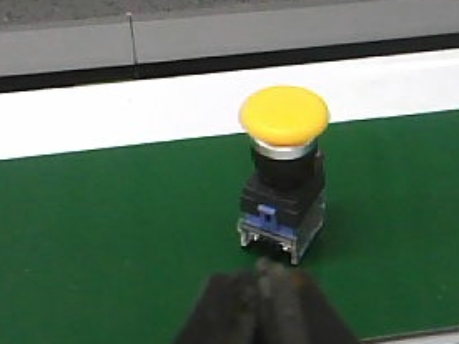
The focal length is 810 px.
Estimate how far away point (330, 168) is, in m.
0.42
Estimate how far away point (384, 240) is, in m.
0.38
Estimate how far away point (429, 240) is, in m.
0.38
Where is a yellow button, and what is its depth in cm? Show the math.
Position in the image: (278, 117)
Opposite edges: (240, 116), (328, 116)
Span in pixels = 328 - 240 = 88 px
Physical span ≈ 3.6 cm
Depth = focal length · physical span / span in pixels = 810 · 3.6 / 88 = 33.1 cm
